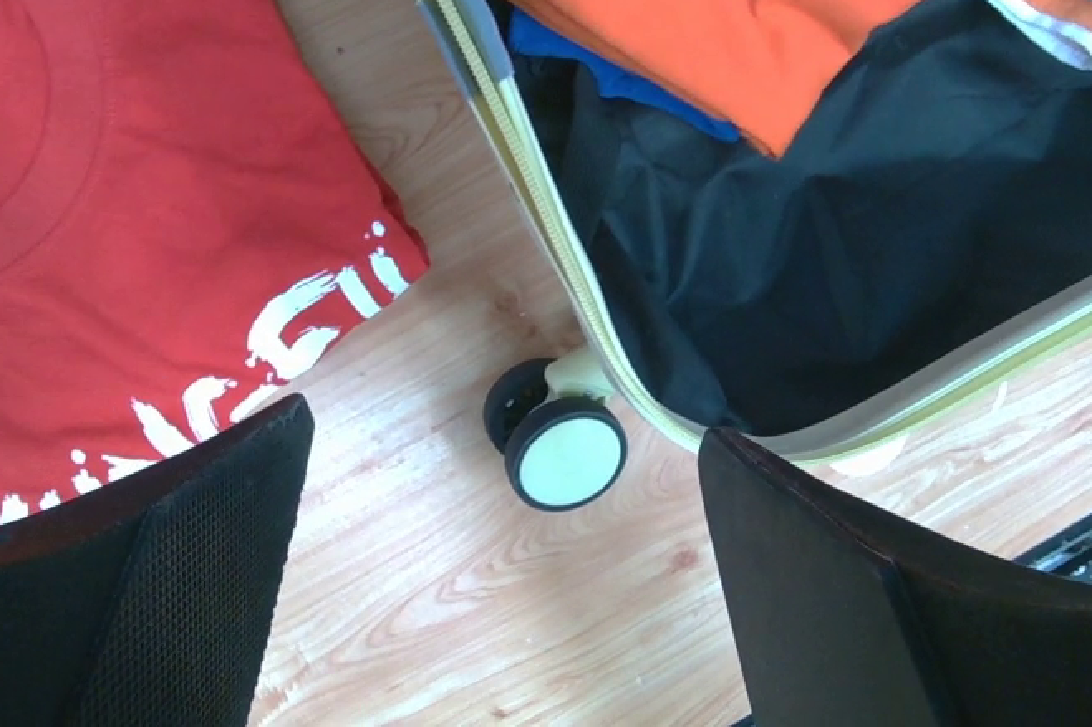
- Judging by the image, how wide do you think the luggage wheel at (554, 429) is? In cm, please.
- That'd be about 5 cm.
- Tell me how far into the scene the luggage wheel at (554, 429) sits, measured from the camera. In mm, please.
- Looks like 298 mm.
